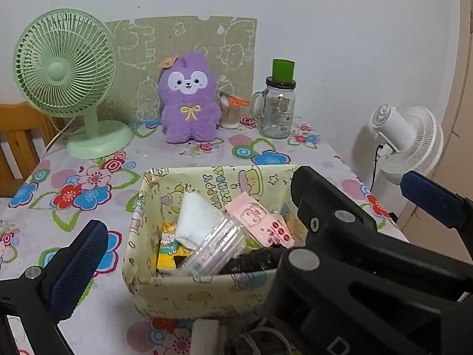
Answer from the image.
What width must the gripper clear to close on the purple plush toy? Answer in a sentence.
Side to side, the width of the purple plush toy is about 12.0 centimeters.
Tell me: the purple plush toy or the green desk fan, which is nearer the camera? Answer in a sentence.
Out of the purple plush toy and the green desk fan, closest to the camera is the green desk fan.
